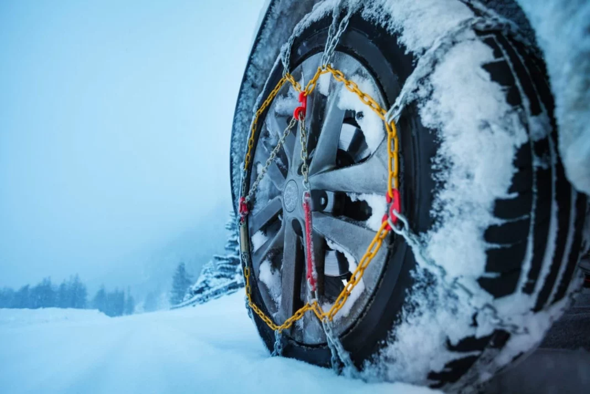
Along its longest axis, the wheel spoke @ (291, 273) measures 146mm.
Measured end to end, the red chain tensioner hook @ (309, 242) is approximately 145mm.
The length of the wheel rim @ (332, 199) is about 435mm.
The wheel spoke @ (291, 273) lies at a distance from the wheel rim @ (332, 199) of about 140mm.
